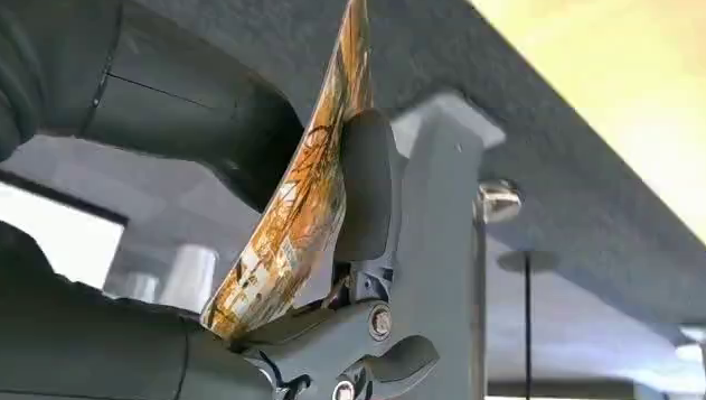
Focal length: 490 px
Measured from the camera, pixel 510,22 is 240 millimeters away.
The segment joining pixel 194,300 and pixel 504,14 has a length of 2715 millimeters.
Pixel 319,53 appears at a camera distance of 1426 millimeters.
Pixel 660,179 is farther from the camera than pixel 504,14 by 117 millimeters.
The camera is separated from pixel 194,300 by 2682 millimeters.
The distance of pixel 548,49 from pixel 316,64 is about 1273 millimeters.
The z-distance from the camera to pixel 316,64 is 1464 millimeters.
